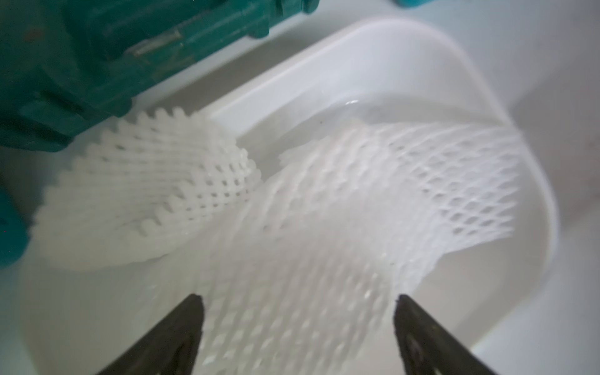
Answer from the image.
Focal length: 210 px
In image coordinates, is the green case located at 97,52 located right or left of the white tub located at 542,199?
Left
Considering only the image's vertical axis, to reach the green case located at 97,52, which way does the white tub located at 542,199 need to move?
Up
